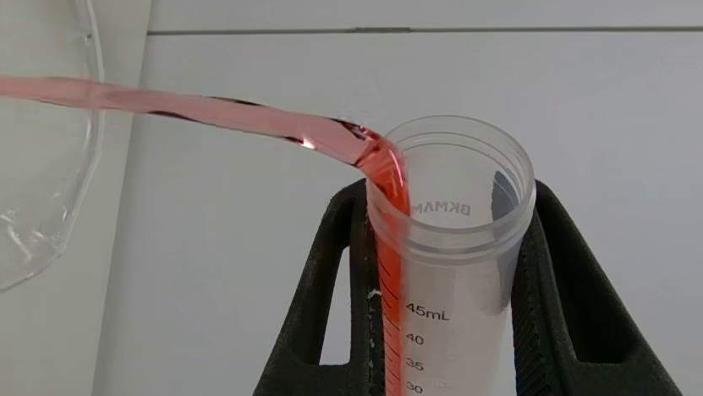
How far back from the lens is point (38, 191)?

About 28.4 centimeters

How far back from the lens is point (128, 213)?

About 37.3 centimeters

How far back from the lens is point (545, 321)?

About 12.0 centimeters

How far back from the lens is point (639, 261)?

About 34.3 centimeters

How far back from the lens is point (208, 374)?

About 33.4 centimeters

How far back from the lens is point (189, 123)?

About 39.4 centimeters

